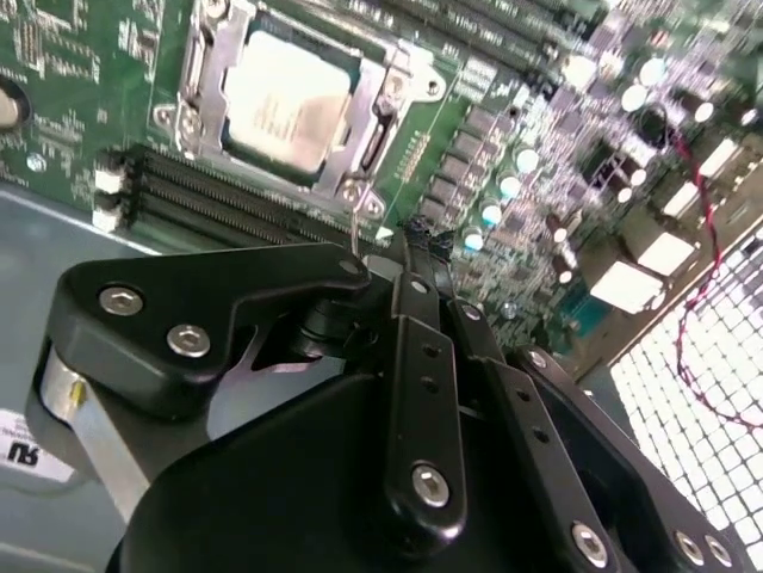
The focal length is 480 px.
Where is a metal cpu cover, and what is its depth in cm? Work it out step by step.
Location: (314, 110)
Edges: (185, 57), (393, 138)
Apparent span = sqrt((393 - 185)^2 + (138 - 57)^2) = 223 px
True span ≈ 8.3 cm
Depth = focal length * true span / apparent span = 480 * 8.3 / 223 = 17.9 cm
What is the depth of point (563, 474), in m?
0.075
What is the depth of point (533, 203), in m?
0.200
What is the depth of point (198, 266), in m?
0.087
